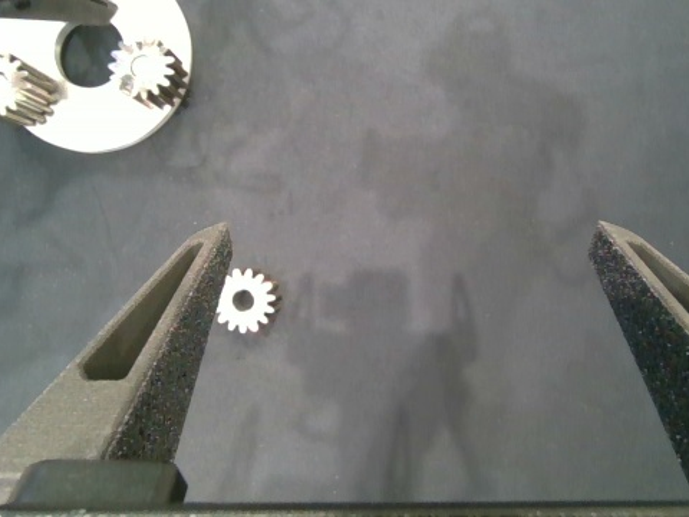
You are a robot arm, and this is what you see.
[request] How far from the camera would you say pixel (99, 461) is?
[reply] 64 mm
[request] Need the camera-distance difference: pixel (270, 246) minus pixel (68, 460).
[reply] 265 mm
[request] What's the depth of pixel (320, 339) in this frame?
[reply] 327 mm
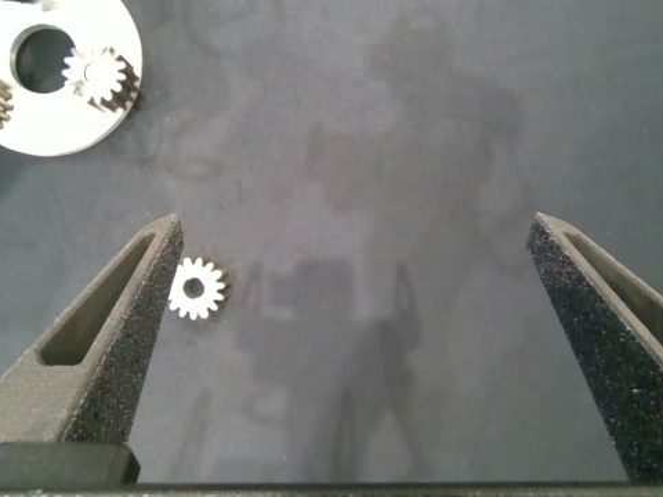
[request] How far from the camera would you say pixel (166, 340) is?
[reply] 321 mm
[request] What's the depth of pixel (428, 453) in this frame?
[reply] 327 mm
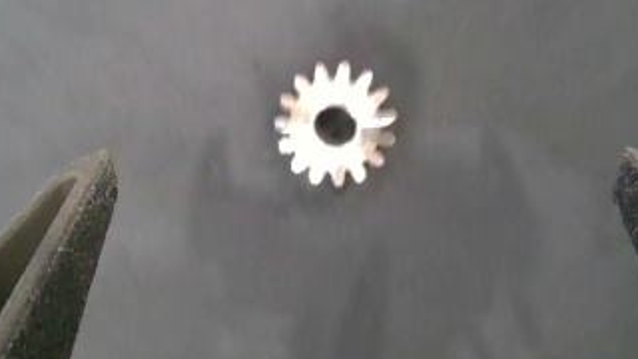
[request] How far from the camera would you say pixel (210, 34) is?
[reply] 241 mm
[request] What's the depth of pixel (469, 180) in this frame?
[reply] 246 mm
